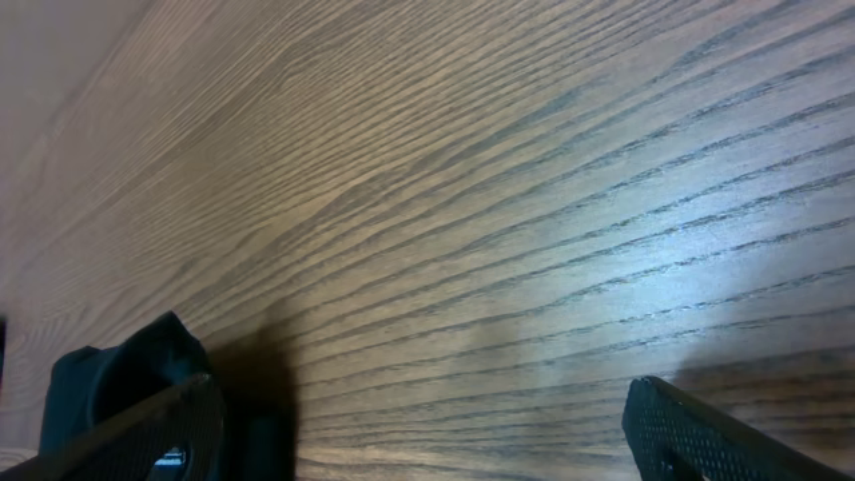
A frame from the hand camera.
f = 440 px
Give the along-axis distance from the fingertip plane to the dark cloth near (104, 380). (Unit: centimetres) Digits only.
7.0
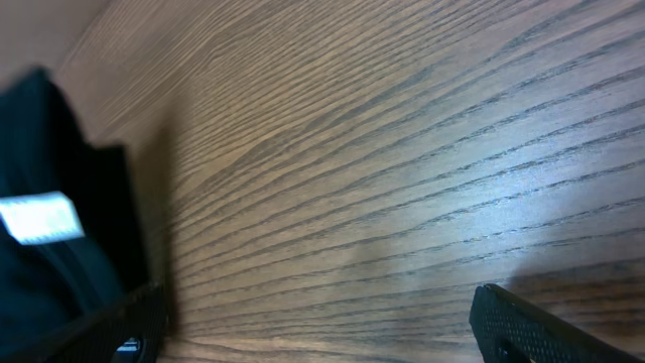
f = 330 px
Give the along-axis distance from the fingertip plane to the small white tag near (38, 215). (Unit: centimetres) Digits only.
10.0
